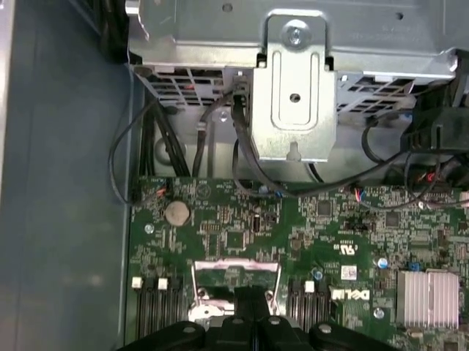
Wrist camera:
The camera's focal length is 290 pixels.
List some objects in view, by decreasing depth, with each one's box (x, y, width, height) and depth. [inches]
- black cable: [192, 92, 41, 86]; 10.3 in
- black cable: [155, 102, 36, 75]; 10.0 in
- black cable: [308, 163, 17, 21]; 9.8 in
- green motherboard: [125, 178, 344, 173]; 9.6 in
- black cable: [232, 140, 39, 57]; 9.3 in
- silver metal bracket: [188, 258, 93, 64]; 9.2 in
- black cable: [361, 110, 51, 65]; 9.2 in
- silver heat sink: [396, 271, 63, 58]; 9.2 in
- black cable: [108, 100, 48, 106]; 9.0 in
- black cable: [358, 154, 83, 57]; 8.9 in
- black cable: [232, 96, 170, 101]; 7.1 in
- black plastic part: [401, 50, 68, 104]; 6.7 in
- silver metal bracket: [251, 10, 85, 152]; 6.5 in

